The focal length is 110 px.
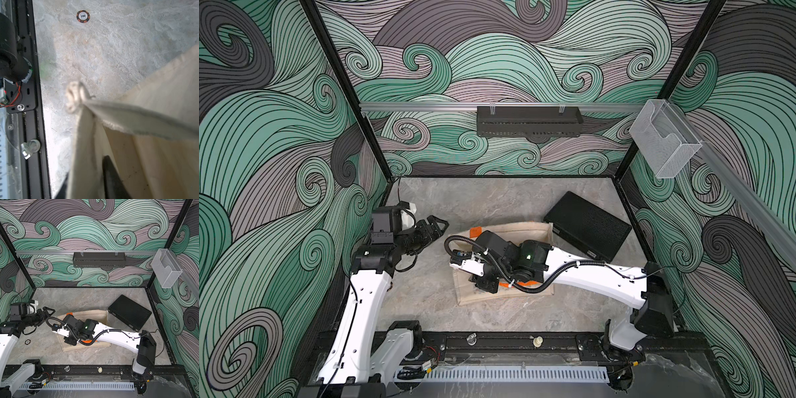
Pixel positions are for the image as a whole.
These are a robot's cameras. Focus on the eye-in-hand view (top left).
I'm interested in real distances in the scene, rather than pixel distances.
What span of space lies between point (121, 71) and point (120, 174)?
245mm

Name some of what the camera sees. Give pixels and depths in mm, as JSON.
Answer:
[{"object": "poker chip", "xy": [83, 16], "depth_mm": 342}]

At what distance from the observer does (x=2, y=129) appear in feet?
0.831

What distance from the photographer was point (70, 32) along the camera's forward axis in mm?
328

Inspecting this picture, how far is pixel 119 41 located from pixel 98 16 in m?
0.102

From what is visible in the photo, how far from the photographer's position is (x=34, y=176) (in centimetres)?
24.8

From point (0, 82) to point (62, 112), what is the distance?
0.168 meters

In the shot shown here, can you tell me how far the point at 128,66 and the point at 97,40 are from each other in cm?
11.7

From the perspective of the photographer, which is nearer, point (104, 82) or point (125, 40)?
point (104, 82)

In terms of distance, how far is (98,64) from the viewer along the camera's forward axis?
32.1 centimetres

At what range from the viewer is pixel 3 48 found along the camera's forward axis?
163mm

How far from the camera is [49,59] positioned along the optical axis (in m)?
0.305

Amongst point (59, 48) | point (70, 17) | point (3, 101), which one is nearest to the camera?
point (3, 101)

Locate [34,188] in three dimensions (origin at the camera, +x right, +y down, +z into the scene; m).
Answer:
(-0.150, 0.191, 0.244)

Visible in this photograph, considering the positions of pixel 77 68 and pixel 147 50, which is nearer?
pixel 77 68

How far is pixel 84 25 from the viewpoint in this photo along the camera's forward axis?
0.337 metres

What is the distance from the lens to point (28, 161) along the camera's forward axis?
253mm

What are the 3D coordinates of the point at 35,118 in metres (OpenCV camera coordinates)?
(-0.165, 0.046, 0.272)
